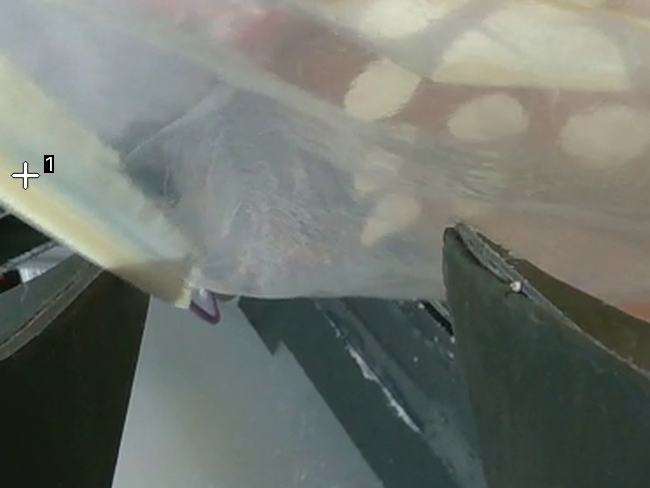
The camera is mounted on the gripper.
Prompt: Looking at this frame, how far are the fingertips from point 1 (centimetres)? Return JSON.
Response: {"answer_cm": 6.1}

